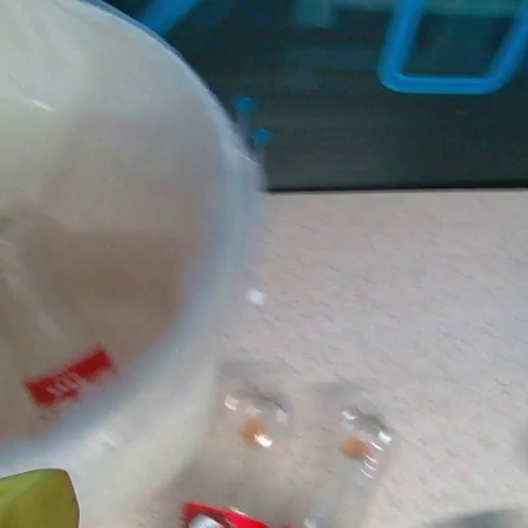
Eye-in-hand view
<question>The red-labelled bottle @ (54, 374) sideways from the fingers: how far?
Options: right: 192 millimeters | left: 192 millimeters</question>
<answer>left: 192 millimeters</answer>
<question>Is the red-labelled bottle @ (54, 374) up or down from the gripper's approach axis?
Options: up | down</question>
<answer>down</answer>
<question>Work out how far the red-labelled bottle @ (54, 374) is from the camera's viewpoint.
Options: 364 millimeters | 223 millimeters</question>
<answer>364 millimeters</answer>
